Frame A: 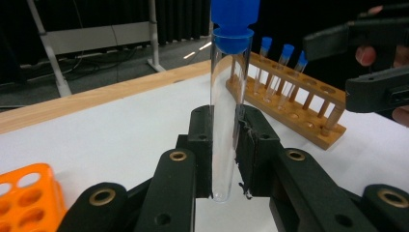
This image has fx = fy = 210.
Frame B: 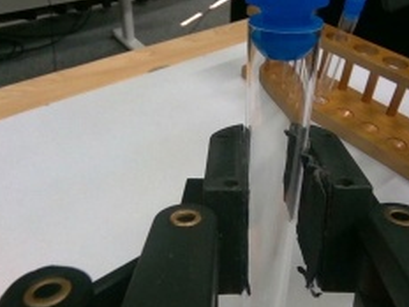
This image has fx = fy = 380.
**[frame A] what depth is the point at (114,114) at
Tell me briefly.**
I'd estimate 0.365 m.

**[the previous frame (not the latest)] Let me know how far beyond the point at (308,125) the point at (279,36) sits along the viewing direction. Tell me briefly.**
That's about 0.695 m.

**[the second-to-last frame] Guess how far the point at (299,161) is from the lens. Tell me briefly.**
Looks like 0.069 m.

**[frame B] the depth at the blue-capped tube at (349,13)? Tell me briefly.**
It's roughly 0.320 m from the lens.

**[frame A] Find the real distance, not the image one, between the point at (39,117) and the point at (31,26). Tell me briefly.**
Looks like 1.754 m.

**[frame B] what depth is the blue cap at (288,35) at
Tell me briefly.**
I'd say 0.064 m.

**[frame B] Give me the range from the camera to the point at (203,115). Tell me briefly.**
Roughly 0.395 m from the viewpoint.

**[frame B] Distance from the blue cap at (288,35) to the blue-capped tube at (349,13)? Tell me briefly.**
~0.298 m

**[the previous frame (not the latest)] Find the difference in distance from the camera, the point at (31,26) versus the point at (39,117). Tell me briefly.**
I'd say 1.231 m.

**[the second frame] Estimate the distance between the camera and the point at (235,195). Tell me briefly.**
Somewhere near 0.074 m.

